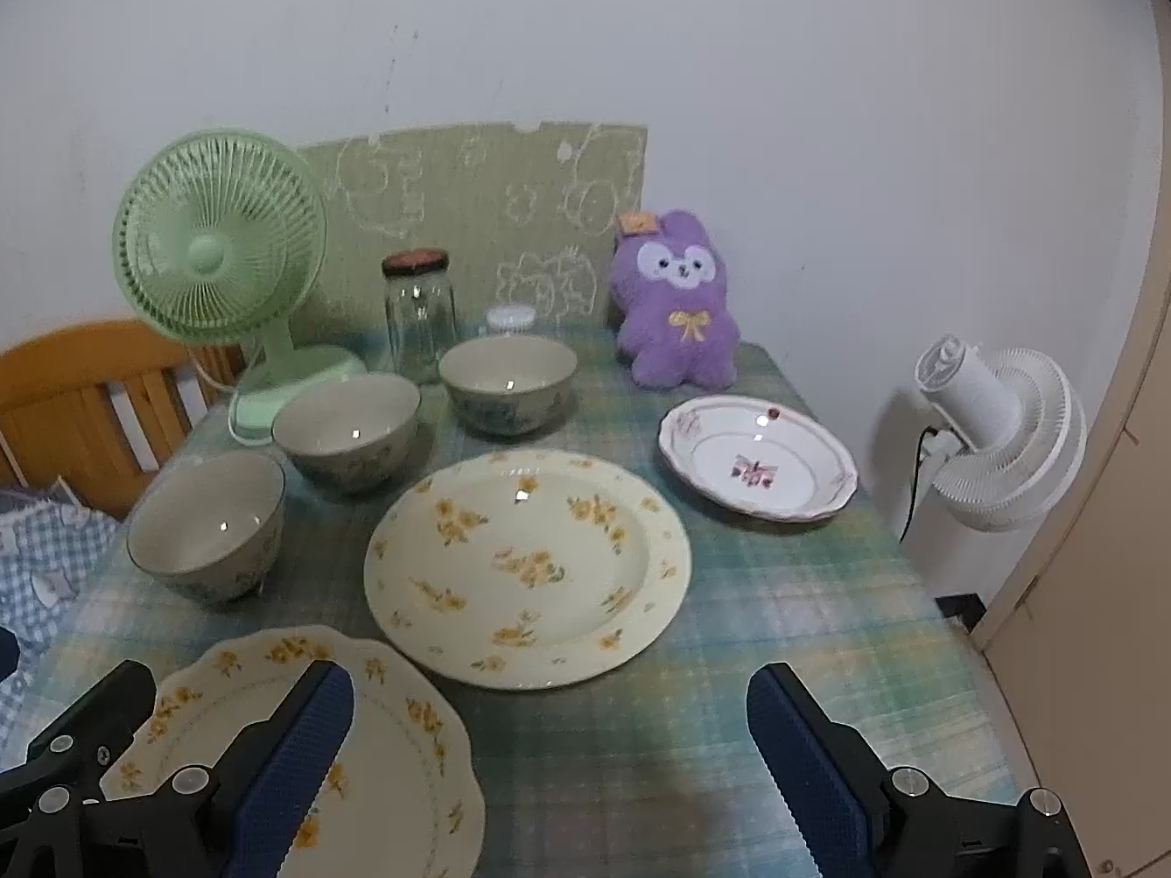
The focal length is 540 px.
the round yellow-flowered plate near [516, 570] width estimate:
7.9 inches.
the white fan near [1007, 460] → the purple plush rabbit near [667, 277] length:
20.1 inches.
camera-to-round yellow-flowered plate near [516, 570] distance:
14.1 inches.
